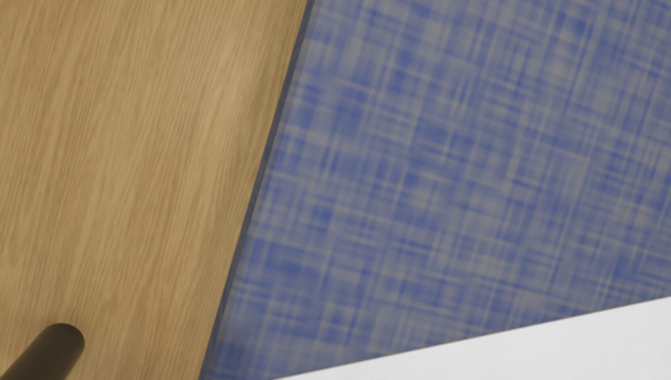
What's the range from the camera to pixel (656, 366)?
0.184 metres from the camera.
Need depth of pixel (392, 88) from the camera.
Its depth is about 0.151 metres.
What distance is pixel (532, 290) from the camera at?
Depth: 0.170 metres.
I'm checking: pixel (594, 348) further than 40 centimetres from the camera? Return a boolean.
false
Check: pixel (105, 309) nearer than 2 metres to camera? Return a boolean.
true
